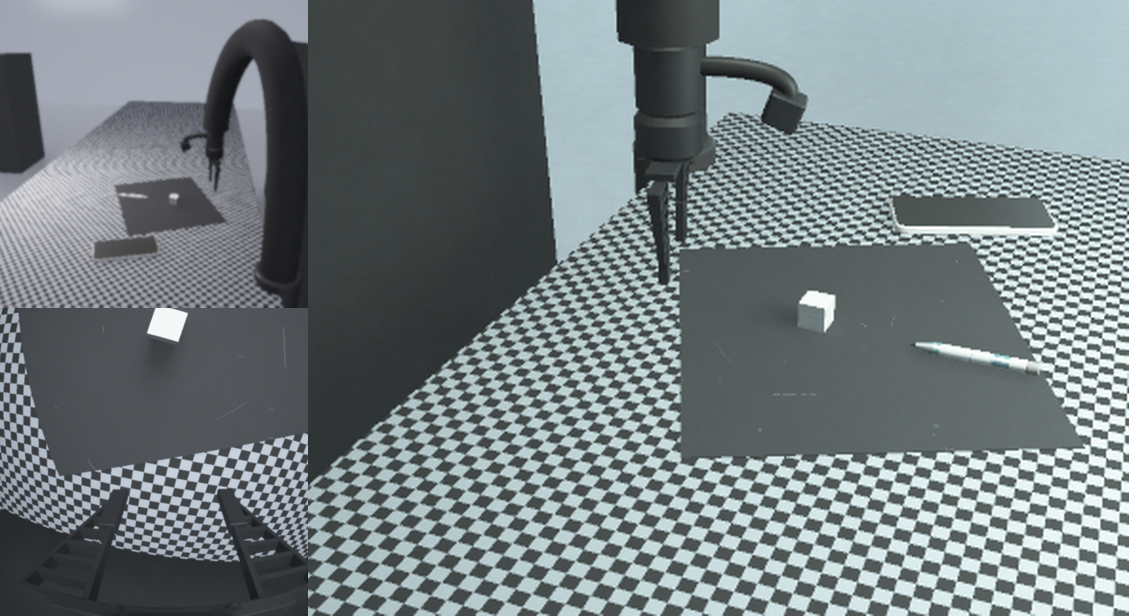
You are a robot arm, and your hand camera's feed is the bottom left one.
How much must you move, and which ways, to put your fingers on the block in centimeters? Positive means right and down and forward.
(-0.3, -11.1, 2.8)
